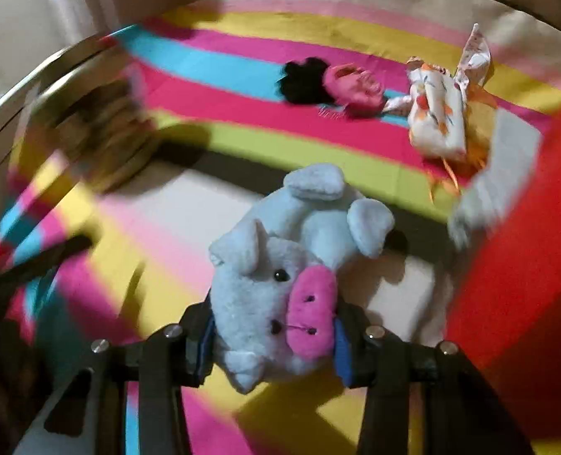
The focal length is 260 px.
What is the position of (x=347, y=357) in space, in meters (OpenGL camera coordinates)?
(0.021, -0.041, -0.071)

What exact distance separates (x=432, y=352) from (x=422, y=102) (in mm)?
177

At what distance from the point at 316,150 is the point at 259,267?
0.149 m

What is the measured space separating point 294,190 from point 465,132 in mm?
163

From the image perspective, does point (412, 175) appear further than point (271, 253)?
Yes

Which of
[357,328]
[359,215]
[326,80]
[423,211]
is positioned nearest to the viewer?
[357,328]

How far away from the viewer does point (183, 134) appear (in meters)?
0.291

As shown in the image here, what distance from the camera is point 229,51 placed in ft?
1.143

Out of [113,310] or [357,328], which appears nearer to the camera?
[357,328]

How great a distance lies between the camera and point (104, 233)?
0.189 metres

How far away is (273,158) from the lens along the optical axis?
0.699 feet

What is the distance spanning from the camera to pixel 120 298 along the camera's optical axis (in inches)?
5.97

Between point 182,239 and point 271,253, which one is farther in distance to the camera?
point 182,239

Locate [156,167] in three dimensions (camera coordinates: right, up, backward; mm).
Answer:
(-130, 63, -240)

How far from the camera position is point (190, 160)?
0.236 metres

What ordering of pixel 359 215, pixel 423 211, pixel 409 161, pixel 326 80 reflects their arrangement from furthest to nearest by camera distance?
pixel 326 80 > pixel 409 161 > pixel 423 211 > pixel 359 215

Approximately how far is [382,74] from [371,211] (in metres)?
0.248

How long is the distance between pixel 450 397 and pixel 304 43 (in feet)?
1.289

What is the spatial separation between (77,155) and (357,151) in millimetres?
283

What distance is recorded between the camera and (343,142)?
213 millimetres

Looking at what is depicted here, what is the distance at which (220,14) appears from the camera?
32.5cm

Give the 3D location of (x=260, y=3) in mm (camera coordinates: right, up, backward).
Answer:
(-28, 353, -284)

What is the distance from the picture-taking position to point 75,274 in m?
0.170
